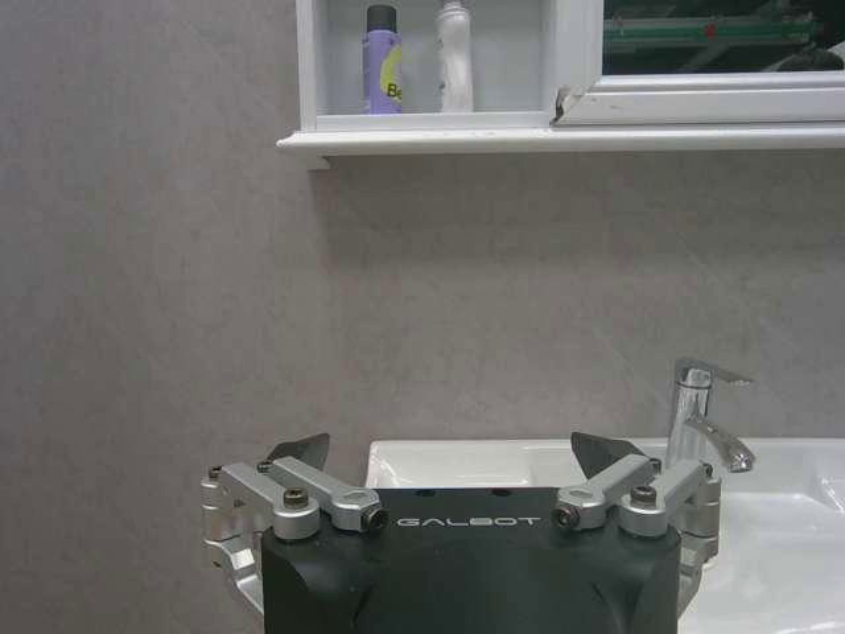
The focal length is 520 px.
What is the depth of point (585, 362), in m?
0.70
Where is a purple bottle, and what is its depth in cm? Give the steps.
Position in the image: (383, 42)
Edge pixels: (363, 60), (400, 60)
Size in the image = 400 - 363 = 37 px
Real size: about 4.1 cm
Distance from the camera = focal length * real size / size in the image = 520 * 4.1 / 37 = 57.6 cm
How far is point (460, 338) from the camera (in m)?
0.70
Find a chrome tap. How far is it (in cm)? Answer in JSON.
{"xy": [691, 428], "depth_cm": 62.1}
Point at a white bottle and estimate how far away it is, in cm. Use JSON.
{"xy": [462, 99], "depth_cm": 60.0}
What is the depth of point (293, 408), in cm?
72.7
